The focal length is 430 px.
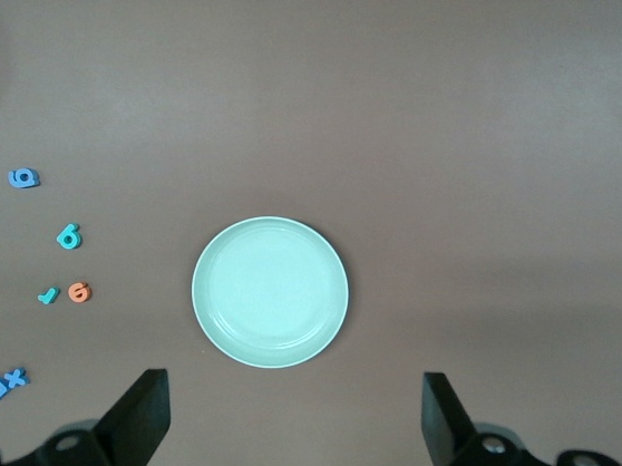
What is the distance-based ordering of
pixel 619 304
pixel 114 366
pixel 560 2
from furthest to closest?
1. pixel 114 366
2. pixel 619 304
3. pixel 560 2

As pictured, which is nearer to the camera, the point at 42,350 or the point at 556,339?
the point at 556,339

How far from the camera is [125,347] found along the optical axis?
1.978 ft

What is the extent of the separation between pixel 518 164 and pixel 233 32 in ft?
1.281

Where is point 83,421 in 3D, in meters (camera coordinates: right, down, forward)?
(-0.323, 0.268, 0.625)

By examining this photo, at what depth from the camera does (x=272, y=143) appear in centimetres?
54.6

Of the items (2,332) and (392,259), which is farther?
(2,332)

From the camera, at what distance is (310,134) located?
54.0 cm

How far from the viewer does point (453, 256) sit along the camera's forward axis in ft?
1.808

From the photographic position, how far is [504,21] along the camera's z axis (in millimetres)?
503

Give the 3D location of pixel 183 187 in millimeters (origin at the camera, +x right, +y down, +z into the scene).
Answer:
(-164, -58, 562)

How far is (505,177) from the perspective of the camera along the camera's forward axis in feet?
1.743

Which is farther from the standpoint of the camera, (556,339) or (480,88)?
(556,339)

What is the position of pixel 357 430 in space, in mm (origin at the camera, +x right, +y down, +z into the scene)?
(64, 274, 598)

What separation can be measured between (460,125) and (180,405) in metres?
0.532

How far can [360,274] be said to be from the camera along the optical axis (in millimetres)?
563

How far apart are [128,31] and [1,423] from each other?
0.572m

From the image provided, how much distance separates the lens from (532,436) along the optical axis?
0.581 m

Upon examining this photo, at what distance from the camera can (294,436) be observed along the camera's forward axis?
60.6cm

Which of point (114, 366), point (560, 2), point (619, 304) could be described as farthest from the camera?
point (114, 366)

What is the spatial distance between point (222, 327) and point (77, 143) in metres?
0.303

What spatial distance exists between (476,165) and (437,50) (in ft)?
0.488

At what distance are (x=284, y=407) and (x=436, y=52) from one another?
1.657ft
